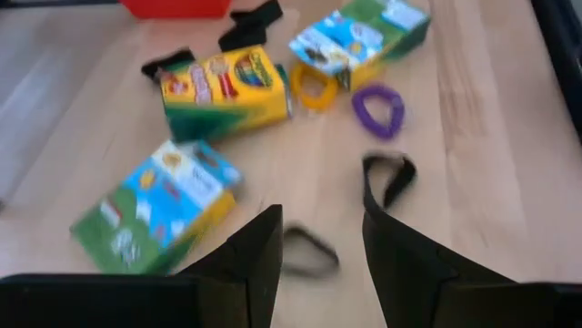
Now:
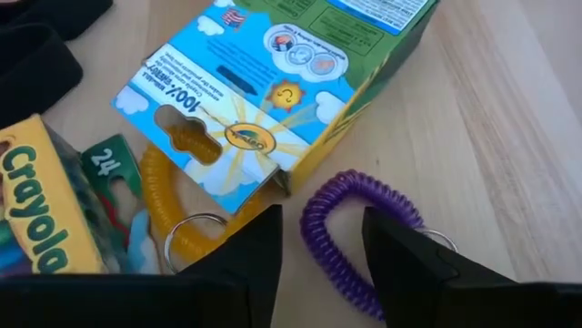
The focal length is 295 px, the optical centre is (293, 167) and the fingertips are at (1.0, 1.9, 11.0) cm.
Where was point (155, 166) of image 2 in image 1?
[296, 71]
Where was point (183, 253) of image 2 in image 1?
[305, 103]
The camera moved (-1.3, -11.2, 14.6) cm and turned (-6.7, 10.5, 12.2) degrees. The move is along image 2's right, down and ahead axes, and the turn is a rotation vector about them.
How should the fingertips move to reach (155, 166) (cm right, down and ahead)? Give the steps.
Match in image 1: (296, 71)
Lens distortion: small
Without the rotation = (296, 71) rotated by (6.7, -10.5, -12.2) degrees = (215, 36)
Shift in y = 36 - 166 = -130 px
Pixels from centre = 36 - 167 = -131 px
Depth = (focal length · move down - pixels from centre · move ahead) / shift = (295 · (-11.2) - (-131) · 14.6) / (-130) = (-3304 - (-1912.6)) / (-130) = -1391.4 / (-130) = 10.7 cm
Right of the camera = (x - centre x) · depth / focal length = (155 - 293) · 10.7 / 295 = -5.0 cm
Down from the camera = (y - centre y) · depth / focal length = (166 - 167) · 10.7 / 295 = 0.0 cm
From the fingertips = (right, down, depth) - fingertips = (-5.0, 0.0, 10.7) - (1.0, 1.9, 11.0) = (-6.0, -1.9, -0.3) cm
Between the fingers? no
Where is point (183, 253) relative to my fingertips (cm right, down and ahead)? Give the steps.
Match in image 1: (305, 103)
Lens distortion: small
Without the rotation = (305, 103) rotated by (6.7, -10.5, -12.2) degrees = (232, 70)
Shift in y = 70 - 253 = -183 px
Pixels from centre = 70 - 167 = -97 px
Depth = (focal length · move down - pixels from centre · move ahead) / shift = (295 · (-11.2) - (-97) · 14.6) / (-183) = (-3304 - (-1416.2)) / (-183) = -1887.8 / (-183) = 10.3 cm
Right of the camera = (x - centre x) · depth / focal length = (183 - 293) · 10.3 / 295 = -3.8 cm
Down from the camera = (y - centre y) · depth / focal length = (253 - 167) · 10.3 / 295 = 3.0 cm
From the fingertips = (right, down, depth) - fingertips = (-3.8, 3.0, 10.3) - (1.0, 1.9, 11.0) = (-4.8, 1.1, -0.7) cm
Between the fingers? maybe
